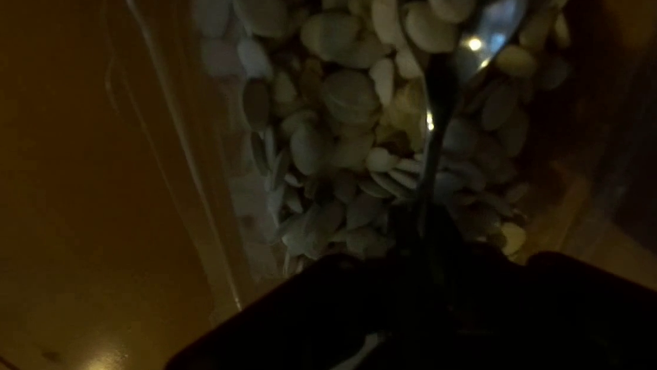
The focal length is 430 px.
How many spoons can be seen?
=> One
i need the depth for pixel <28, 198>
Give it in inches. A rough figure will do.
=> 7 inches
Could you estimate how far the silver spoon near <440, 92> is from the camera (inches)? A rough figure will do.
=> 5 inches
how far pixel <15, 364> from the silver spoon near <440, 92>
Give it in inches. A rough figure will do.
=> 12 inches
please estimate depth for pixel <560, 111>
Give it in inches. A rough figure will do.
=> 6 inches
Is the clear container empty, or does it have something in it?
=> It has seeds in it
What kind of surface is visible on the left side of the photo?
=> It is a smooth, slightly shiny brown surface that looks like a tabletop.
